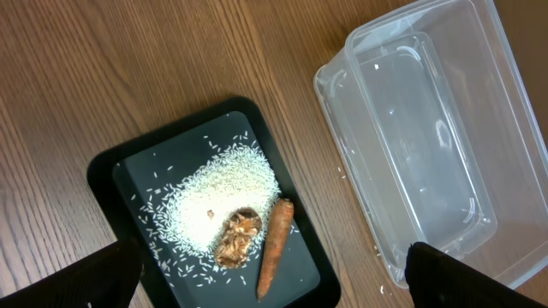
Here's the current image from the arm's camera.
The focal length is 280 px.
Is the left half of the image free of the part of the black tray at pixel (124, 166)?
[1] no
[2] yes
1
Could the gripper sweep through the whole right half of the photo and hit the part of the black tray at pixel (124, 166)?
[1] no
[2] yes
1
